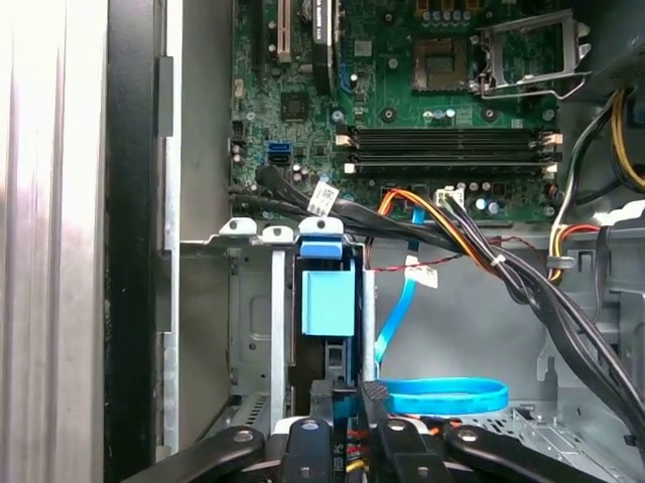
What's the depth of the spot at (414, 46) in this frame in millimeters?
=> 303
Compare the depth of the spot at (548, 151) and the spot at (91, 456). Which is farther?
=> spot at (91, 456)
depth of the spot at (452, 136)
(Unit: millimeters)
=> 294
